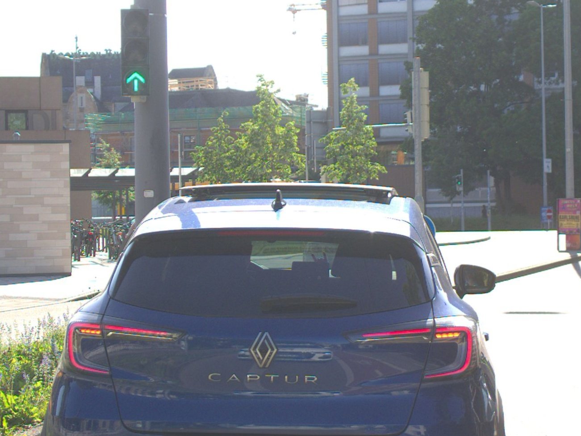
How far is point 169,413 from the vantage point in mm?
5423

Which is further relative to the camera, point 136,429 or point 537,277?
point 537,277

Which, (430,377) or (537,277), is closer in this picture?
(430,377)

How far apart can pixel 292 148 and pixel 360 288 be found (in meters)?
46.4

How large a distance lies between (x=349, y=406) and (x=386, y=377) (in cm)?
16

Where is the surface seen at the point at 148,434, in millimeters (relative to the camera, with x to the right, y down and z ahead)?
(-498, 756, 5363)

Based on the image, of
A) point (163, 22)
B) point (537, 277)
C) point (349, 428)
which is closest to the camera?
point (349, 428)

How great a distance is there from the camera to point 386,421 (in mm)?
5327

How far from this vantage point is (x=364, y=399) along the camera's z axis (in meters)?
5.33

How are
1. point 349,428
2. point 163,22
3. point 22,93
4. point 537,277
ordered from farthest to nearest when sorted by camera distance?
point 22,93, point 537,277, point 163,22, point 349,428

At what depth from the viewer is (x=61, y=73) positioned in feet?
230

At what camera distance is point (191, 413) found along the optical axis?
540cm

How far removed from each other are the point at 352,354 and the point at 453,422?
0.42 m

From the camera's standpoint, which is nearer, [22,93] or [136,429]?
[136,429]

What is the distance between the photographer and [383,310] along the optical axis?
549 centimetres

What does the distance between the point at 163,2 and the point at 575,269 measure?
18685 mm

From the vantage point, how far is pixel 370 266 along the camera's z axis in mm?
5634

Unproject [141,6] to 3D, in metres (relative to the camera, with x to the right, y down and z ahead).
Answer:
(-1.36, -1.93, 13.96)

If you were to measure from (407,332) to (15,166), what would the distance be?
90.5 ft

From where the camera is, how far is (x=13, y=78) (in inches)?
2740

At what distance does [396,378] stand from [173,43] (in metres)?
9.36

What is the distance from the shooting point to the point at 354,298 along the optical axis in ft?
17.9

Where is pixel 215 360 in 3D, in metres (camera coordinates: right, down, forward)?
(-0.26, 0.50, 5.36)
